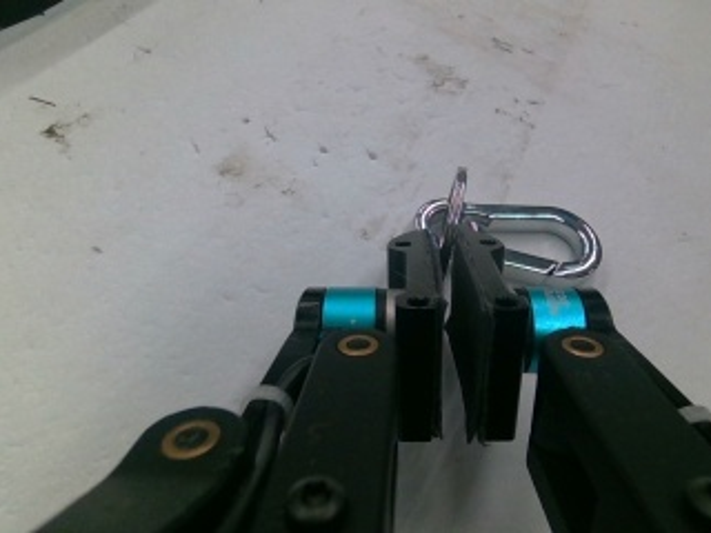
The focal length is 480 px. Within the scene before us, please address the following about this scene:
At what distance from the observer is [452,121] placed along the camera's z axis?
149 mm

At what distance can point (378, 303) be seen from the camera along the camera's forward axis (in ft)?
0.273

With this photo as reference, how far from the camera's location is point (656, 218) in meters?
0.134

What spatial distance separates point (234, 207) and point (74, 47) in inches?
3.35

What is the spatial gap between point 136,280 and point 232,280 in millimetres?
22

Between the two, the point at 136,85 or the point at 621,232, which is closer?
the point at 621,232

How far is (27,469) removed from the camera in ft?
0.311

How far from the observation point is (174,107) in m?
0.147

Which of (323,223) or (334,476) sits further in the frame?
(323,223)

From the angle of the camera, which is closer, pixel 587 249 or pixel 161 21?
pixel 587 249

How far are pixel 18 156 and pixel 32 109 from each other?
0.059 feet

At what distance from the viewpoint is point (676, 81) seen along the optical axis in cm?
16.8

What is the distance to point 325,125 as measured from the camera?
14.5cm

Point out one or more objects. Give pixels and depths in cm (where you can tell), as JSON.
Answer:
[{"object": "thin key ring", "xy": [458, 187]}, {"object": "small silver carabiner", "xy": [585, 238], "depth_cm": 12.4}]

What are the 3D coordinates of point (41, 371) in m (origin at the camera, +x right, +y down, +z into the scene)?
(-0.065, 0.022, 0.104)

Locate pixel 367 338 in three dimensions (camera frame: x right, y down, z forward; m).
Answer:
(0.002, 0.011, 0.072)

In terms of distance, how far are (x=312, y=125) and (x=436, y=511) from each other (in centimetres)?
10.8

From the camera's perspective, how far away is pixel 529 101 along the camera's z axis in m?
0.156
